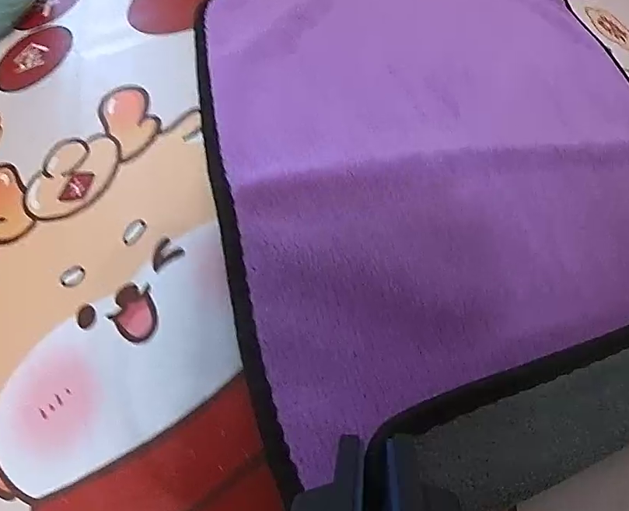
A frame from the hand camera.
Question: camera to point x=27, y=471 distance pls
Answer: Around 146mm.

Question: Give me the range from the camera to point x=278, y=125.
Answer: Around 220mm.

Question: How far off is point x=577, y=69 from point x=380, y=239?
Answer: Around 208mm.

